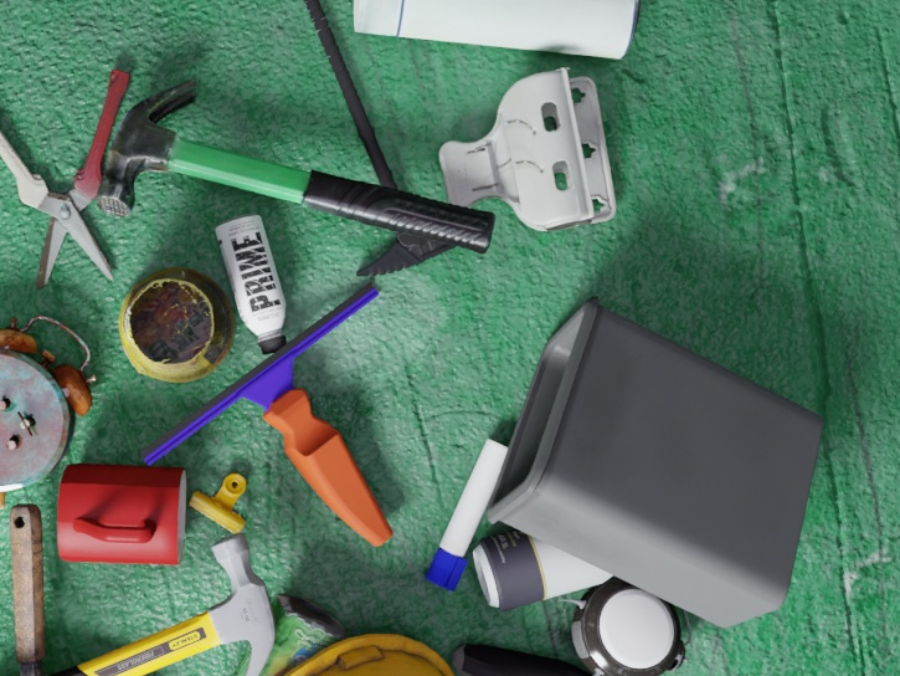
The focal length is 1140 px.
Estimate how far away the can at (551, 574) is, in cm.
97.8
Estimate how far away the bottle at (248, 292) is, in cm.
96.5
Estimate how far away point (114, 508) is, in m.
0.896
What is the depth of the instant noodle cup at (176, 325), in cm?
93.1
